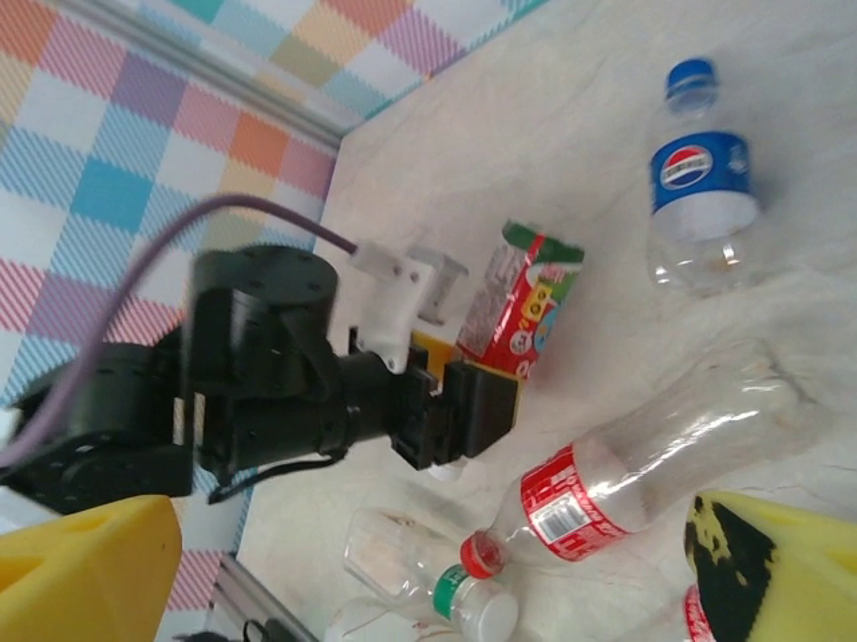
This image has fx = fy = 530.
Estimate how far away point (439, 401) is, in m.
0.320
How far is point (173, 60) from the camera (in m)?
0.794
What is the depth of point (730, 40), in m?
0.371
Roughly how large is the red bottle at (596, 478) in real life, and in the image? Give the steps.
True size: about 23.4 cm
Endpoints: (462, 545), (797, 380)
Apparent size = sqrt((797 - 462)^2 + (545 - 380)^2) = 373 px
